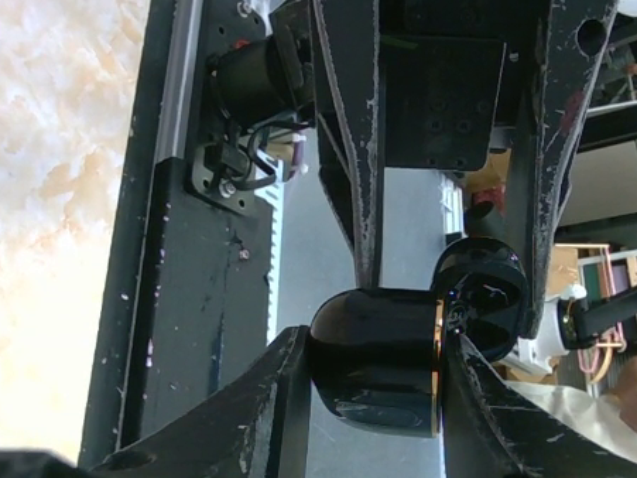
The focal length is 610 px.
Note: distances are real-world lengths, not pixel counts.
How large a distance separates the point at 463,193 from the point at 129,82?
26.96 inches

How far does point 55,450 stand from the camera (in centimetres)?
34.1

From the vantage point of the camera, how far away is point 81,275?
0.377 meters

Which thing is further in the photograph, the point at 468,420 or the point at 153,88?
the point at 153,88

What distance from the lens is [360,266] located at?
0.164 meters

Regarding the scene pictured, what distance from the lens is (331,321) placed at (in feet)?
0.423

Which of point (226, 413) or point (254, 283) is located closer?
point (226, 413)

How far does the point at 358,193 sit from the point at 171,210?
0.303 m

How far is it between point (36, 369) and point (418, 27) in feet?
0.901

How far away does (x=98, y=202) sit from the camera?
1.306 ft

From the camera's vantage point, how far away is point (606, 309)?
3.551ft

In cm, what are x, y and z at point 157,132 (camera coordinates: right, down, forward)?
(-11.6, -7.7, 46.0)

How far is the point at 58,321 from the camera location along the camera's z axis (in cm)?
35.9

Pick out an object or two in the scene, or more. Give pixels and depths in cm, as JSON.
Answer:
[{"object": "charging case", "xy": [373, 389], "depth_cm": 12.3}]

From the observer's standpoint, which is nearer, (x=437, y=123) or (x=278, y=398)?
(x=278, y=398)

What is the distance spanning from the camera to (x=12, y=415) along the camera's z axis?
0.325 m

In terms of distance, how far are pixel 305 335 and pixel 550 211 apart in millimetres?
73

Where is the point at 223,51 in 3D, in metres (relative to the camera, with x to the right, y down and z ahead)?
(-0.076, -0.153, 0.518)
